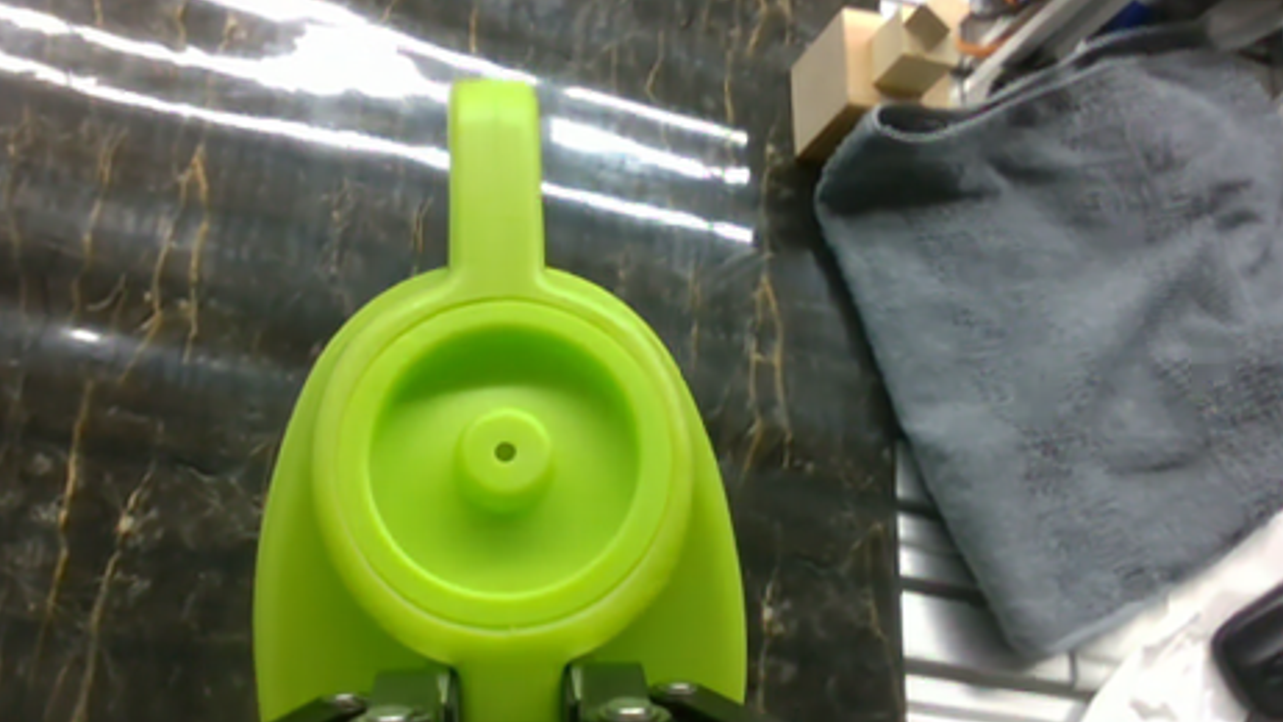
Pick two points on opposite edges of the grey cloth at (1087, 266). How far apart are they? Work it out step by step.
Actual size ~ 27.1 cm
Edge pixels: (1017, 90), (1205, 562)
Size in the image = sqrt((1205 - 1017)**2 + (562 - 90)**2) = 508 px
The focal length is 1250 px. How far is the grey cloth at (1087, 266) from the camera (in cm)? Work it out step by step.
Distance from the camera = focal length * actual size / size in the image = 1250 * 27.1 / 508 = 66.7 cm
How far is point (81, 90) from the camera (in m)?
0.594
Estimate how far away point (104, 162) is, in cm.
58.4
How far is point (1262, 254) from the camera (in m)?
0.720
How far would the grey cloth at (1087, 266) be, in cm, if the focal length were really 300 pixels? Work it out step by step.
Distance from the camera = focal length * actual size / size in the image = 300 * 27.1 / 508 = 16.0 cm
